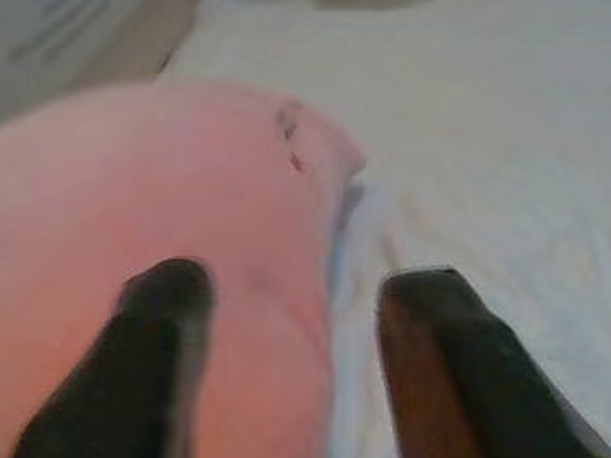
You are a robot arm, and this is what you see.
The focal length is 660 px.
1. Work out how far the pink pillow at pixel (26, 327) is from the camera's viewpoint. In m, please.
about 0.227 metres
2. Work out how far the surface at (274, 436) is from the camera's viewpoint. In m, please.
about 0.233 metres
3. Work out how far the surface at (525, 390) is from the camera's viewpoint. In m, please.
about 0.070 metres
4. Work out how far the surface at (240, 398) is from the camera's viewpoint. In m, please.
about 0.236 metres
